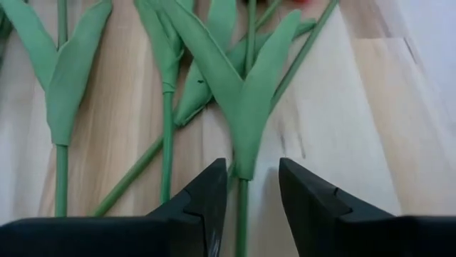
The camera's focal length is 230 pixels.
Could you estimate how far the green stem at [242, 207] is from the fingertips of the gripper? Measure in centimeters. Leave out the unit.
1.8
